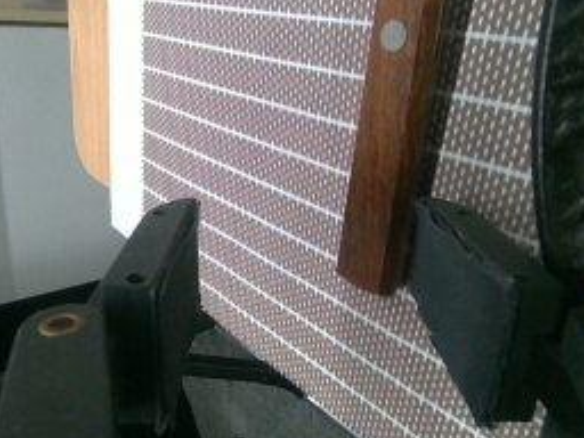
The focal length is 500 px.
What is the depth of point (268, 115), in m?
0.152
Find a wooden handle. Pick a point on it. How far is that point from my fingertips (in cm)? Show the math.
Where the fingertips would meet: pixel (300, 242), depth ≈ 11.4 cm
Wooden handle: pixel (391, 108), depth ≈ 10.8 cm
Forward = object depth - fingertip depth = 10.8 - 11.4 = -0.6 cm
Right of the fingertips ≈ 1.9 cm
Down from the fingertips ≈ -3.0 cm
Total distance = √(forward² + right² + down²) = √((-0.6)² + 1.9² + (-3.0)²) = 3.6 cm
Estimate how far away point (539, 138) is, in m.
0.075
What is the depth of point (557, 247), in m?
0.072
